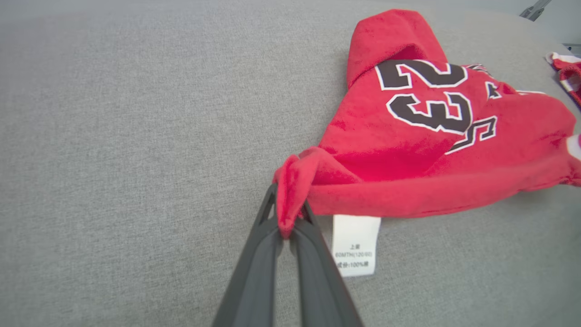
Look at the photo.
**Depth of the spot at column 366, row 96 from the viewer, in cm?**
~19.9 cm

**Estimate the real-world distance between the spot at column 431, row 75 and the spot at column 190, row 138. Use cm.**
~22.6 cm

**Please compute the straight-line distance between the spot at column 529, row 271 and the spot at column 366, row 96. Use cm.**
~23.0 cm

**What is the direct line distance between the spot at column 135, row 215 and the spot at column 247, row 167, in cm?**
~9.1 cm

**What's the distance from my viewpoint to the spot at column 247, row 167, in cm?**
~19.2 cm

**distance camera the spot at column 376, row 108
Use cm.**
~19.1 cm

